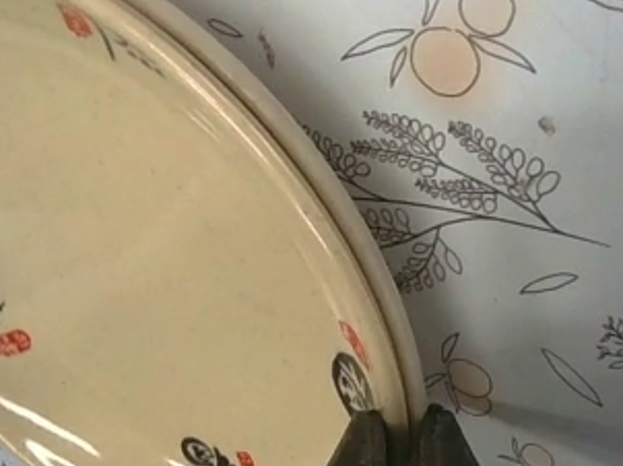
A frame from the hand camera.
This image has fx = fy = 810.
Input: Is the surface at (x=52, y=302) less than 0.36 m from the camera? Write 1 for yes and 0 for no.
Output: 1
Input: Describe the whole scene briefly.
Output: A glossy round dish with small red and black decorations fills the left side of the view, resting on a pale surface printed with line drawings of leaves, branches and orange fruit. Two dark gripper tips are at the bottom, on either side of the dish's rim.
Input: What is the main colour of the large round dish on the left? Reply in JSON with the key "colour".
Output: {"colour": "cream"}
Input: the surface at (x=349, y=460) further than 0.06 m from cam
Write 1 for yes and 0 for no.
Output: 1
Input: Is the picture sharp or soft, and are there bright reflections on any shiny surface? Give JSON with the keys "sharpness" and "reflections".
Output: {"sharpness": "slightly soft", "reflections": true}
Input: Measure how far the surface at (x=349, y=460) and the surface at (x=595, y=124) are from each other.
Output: The distance is about 0.058 m.
